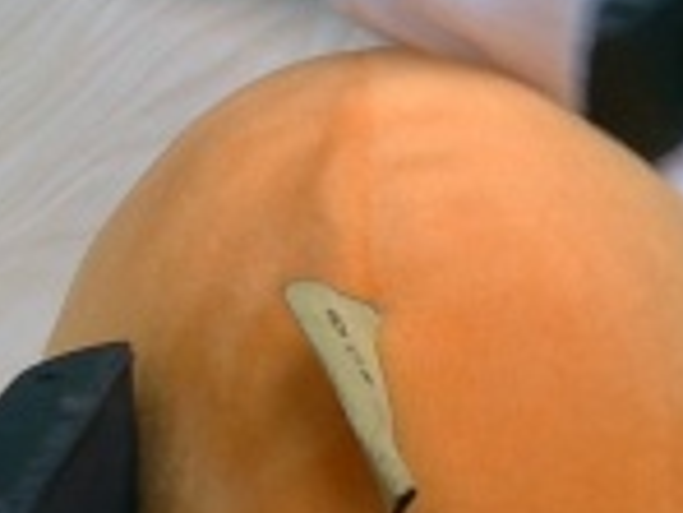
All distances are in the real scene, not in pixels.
range the point at (237, 251) to the point at (320, 432) - 0.8in
the point at (629, 140) depth (from camera) - 5.2in
true distance the point at (662, 2) to the point at (154, 145) - 7.0in
distance from the point at (629, 140) to the point at (569, 293) - 2.2in
depth to the point at (154, 145) - 10.9in
far object the point at (182, 321) vs the point at (662, 2) - the point at (662, 2)
the point at (569, 293) camera distance - 3.3in
